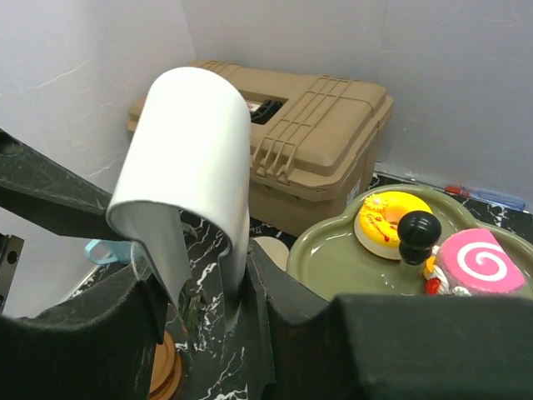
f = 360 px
Given the location of the yellow donut seen at (386,218), what camera-frame translation (left/right, up/down, forward/back) would bring the pink swirl roll seen at (476,261) to it?
left 4.7 centimeters, up 3.0 centimeters and forward 4.7 centimeters
Based on this photo, does the black knob appear left of the end effector?
no
